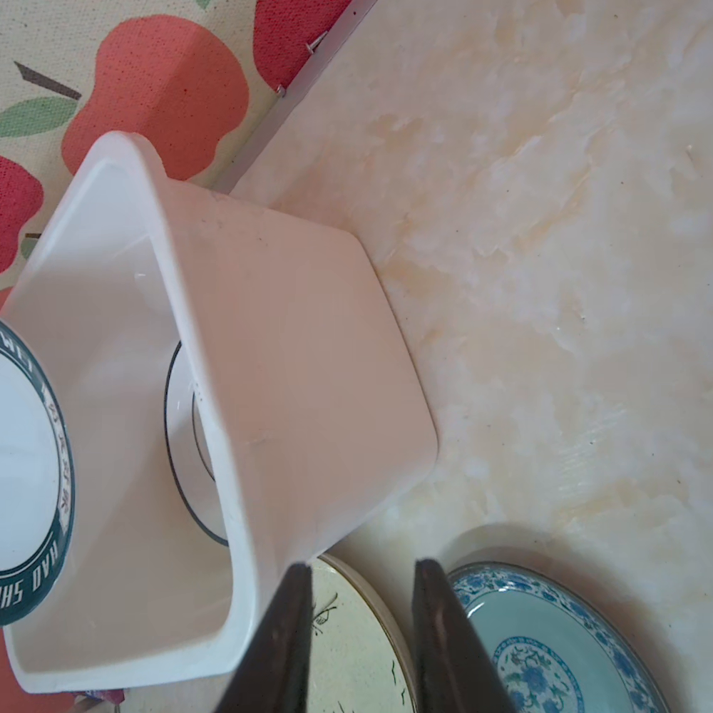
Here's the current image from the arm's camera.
Only counting the approach direction, the blue patterned plate at (578, 682) is forward of the fingertip plane by 3.8 inches.
Relative to the jaws, the side-to-side position of the blue patterned plate at (578, 682) is 4.9 inches right.
Going by the hand-eye camera, the hand must shift toward the blue patterned plate at (578, 682) down.
